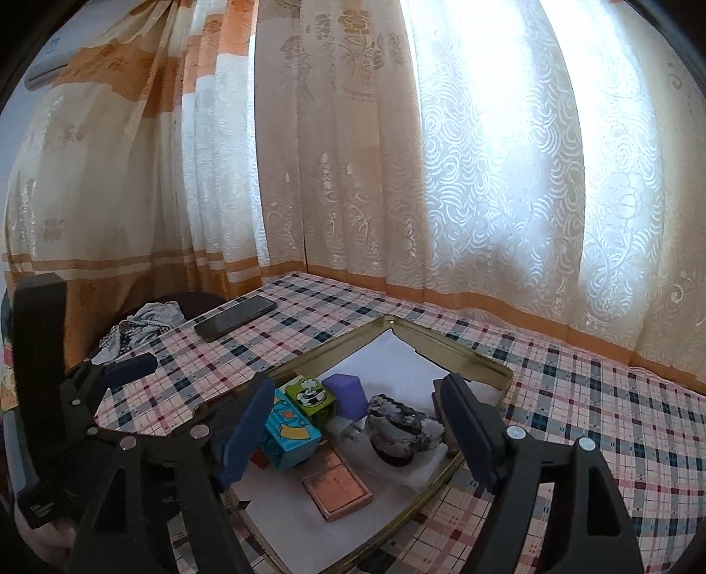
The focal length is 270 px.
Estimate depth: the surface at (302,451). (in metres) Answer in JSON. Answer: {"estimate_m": 0.186}
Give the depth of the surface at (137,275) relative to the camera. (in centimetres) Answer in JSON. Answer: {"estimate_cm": 88.9}
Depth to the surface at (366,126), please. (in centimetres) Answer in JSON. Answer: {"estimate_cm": 41.4}
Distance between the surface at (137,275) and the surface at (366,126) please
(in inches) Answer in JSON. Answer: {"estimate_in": 42.9}
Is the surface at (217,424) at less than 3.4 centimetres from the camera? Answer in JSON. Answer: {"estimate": false}
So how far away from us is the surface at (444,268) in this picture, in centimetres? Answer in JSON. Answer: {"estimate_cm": 45.3}
